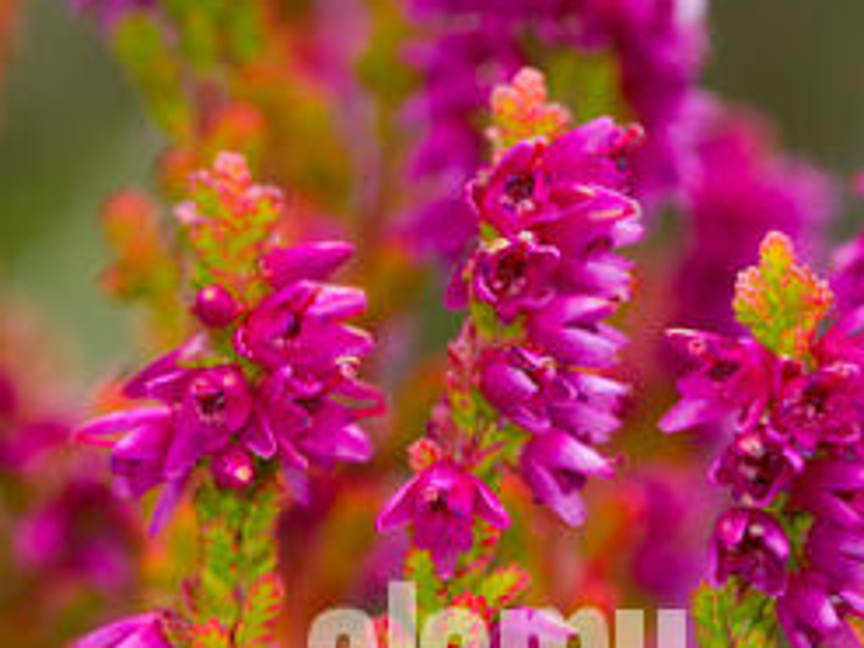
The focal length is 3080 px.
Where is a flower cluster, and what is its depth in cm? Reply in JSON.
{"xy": [536, 334], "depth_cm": 16.3}
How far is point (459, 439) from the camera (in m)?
0.164
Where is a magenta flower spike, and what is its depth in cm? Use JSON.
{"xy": [806, 460], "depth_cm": 16.2}
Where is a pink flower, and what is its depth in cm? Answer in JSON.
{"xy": [253, 390], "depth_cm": 16.7}
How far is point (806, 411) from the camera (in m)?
0.160
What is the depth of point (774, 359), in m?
0.162
